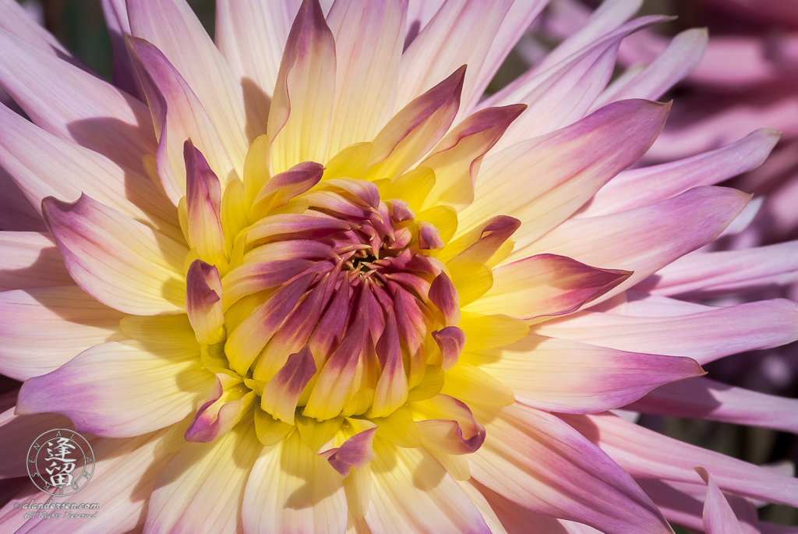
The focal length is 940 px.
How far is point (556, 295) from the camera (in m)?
0.162
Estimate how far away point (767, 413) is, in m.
0.190
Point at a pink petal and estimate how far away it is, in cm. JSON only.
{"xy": [577, 373], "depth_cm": 16.2}
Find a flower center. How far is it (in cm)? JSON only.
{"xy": [322, 302], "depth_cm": 15.7}
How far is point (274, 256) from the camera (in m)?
0.157
